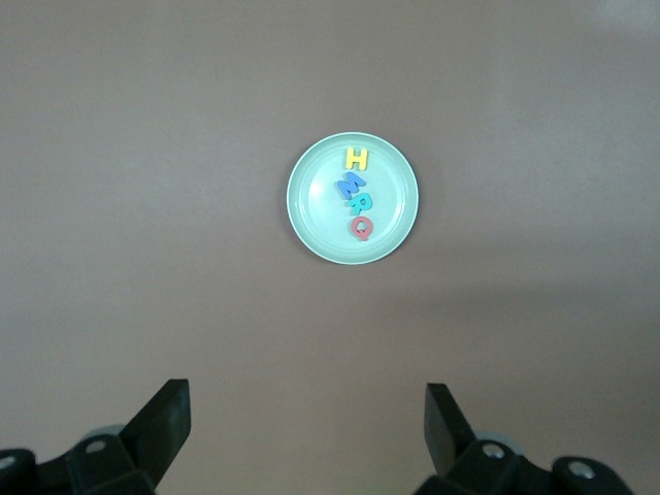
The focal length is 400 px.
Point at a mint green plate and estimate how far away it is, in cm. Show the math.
Location: (324, 213)
Edges: (352, 132), (352, 264)
Apparent span = 264 - 132 = 132 px
Real span ≈ 20.0 cm
Distance = focal length * real span / apparent span = 400 * 20.0 / 132 = 60.6 cm
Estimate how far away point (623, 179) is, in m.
0.626
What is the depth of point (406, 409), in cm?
67.0
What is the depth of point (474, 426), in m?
0.673
